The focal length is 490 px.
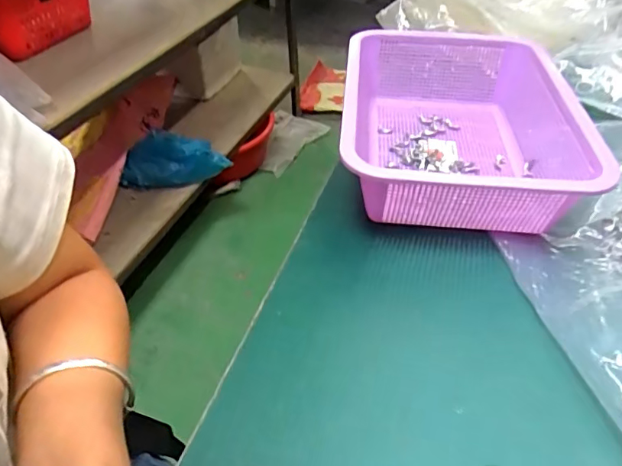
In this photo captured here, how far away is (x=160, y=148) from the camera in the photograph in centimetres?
128.8

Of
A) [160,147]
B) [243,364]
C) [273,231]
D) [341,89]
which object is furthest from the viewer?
[341,89]

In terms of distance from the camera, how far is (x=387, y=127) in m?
0.56

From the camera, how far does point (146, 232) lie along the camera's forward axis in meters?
1.31

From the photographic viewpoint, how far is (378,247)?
43.0 cm

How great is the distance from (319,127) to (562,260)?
146.5 centimetres

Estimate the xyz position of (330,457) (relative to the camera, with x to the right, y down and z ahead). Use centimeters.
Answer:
(1.2, 13.8, 29.9)

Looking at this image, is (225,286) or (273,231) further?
(273,231)

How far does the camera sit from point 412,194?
1.351ft

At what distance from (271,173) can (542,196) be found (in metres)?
1.33

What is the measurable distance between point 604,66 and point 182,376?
1040mm

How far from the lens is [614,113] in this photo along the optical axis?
0.58 metres

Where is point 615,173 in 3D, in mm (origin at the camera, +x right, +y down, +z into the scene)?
(235, -46, 376)

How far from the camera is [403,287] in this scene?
15.88 inches

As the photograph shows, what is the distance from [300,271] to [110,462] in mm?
227

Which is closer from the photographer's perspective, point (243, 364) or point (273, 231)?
point (243, 364)

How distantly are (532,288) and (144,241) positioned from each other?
111.2cm

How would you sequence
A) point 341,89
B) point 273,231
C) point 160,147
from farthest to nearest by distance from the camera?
1. point 341,89
2. point 273,231
3. point 160,147

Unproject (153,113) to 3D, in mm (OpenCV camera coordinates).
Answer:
(-490, -373, 1523)

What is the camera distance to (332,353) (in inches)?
13.92

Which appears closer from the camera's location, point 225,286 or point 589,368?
point 589,368

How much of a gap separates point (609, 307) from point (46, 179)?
393 millimetres

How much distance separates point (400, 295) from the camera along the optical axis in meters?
0.40
